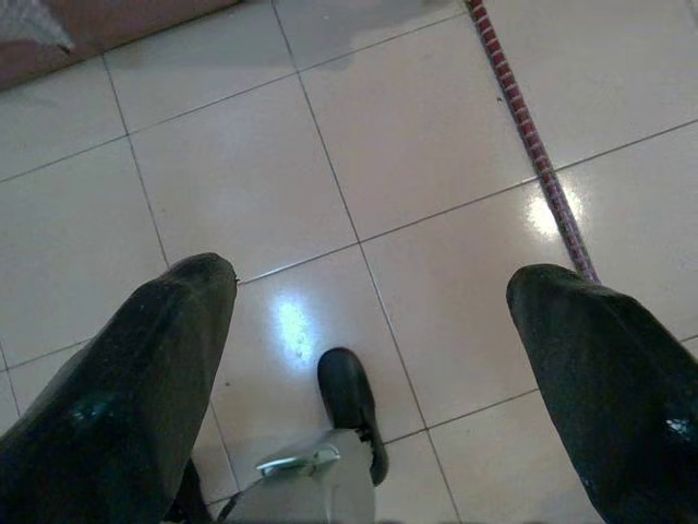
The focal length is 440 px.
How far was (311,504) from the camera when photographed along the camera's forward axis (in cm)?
28.6

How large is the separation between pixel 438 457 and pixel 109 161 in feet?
2.217

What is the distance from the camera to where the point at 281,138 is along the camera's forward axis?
68.2cm

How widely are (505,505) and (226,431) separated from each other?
41.3 centimetres

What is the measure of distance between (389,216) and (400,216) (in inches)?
0.64

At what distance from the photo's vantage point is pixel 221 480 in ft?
2.118

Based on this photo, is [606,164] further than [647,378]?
Yes

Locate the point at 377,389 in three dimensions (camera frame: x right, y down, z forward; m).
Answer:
(0.041, 0.193, 0.643)

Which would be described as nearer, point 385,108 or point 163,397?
point 163,397

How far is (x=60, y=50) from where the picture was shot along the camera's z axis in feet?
2.160

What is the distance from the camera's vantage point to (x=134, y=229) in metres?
0.687

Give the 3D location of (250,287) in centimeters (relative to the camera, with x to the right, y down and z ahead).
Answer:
(-15.0, 4.7, 66.9)

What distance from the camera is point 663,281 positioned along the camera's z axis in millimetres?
616

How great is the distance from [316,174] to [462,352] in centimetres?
34.1

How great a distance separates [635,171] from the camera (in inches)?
24.85

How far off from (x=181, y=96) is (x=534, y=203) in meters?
0.567

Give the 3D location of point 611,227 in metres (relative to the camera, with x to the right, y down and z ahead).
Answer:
(0.372, -0.041, 0.627)

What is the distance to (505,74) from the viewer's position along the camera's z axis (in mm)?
650

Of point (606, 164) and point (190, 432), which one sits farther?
point (606, 164)

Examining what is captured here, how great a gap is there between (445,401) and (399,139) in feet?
1.280

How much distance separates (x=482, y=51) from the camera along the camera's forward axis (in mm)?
659
